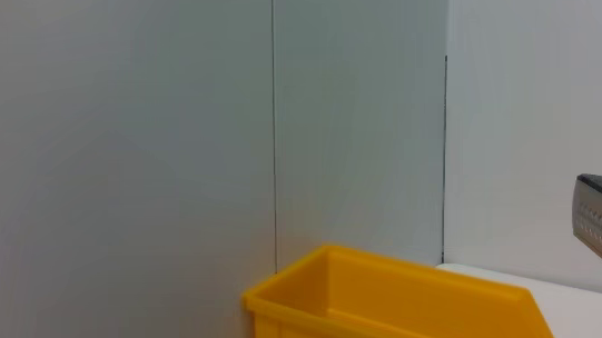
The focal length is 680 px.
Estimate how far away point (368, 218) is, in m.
0.723
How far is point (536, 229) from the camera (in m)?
0.854
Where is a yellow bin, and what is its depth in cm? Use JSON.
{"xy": [343, 299], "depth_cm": 62.9}
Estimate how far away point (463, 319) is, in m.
0.567
